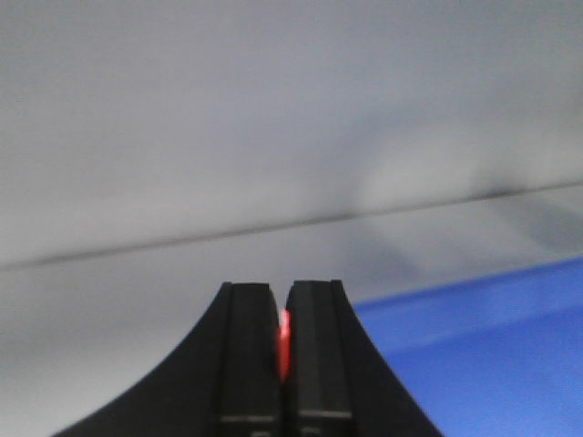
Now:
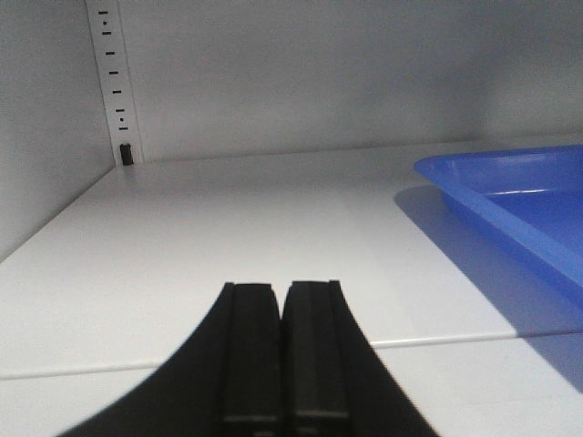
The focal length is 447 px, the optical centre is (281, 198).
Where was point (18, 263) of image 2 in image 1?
out of view
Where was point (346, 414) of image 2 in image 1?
on the gripper
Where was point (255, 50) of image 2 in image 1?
[110, 142]
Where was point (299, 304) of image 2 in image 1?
on the gripper
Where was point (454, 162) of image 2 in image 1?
hidden
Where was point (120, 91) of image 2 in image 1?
out of view
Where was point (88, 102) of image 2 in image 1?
out of view
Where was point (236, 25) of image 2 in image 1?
[84, 116]
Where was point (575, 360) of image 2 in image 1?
out of view
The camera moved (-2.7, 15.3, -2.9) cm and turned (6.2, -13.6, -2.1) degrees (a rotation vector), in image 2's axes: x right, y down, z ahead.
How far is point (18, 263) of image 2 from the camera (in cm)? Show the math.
Same point in image 1: out of view, so can't triangulate
Depth ≈ 27.4 cm
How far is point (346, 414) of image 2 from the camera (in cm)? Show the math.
Same point in image 1: it moves with the camera, so can't triangulate
Depth ≈ 7.2 cm
